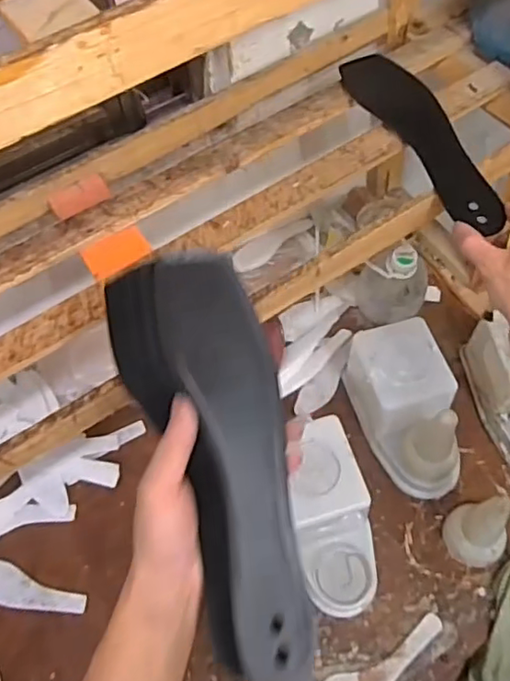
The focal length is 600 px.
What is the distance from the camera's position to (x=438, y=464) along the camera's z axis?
2.376 feet

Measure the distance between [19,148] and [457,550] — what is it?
2.372 feet

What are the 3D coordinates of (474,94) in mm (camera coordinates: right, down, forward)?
(242, -272, 654)

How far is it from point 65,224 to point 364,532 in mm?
498

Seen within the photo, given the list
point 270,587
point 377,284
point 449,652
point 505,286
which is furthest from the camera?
point 377,284

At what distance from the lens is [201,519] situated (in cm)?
39.7

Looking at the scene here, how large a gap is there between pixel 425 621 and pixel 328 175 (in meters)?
0.515

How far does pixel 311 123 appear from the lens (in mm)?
657

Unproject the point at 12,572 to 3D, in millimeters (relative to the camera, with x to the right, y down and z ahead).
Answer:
(-309, 293, 773)

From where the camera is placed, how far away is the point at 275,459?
40.3cm

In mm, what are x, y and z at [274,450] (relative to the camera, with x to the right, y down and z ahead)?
(12, 73, 405)

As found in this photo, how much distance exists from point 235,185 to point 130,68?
0.561 meters

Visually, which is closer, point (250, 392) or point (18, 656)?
point (250, 392)

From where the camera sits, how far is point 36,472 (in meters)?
0.828

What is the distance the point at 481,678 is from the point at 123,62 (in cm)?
75.7

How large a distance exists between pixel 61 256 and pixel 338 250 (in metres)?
0.274

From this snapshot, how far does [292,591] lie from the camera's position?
382 millimetres

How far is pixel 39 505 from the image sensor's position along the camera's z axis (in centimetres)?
80.7

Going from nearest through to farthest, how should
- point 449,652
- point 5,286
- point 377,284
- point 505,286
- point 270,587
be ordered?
point 270,587, point 505,286, point 5,286, point 449,652, point 377,284

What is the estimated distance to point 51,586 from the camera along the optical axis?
759 millimetres

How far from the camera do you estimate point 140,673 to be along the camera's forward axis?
395 millimetres

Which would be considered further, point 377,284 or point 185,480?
point 377,284
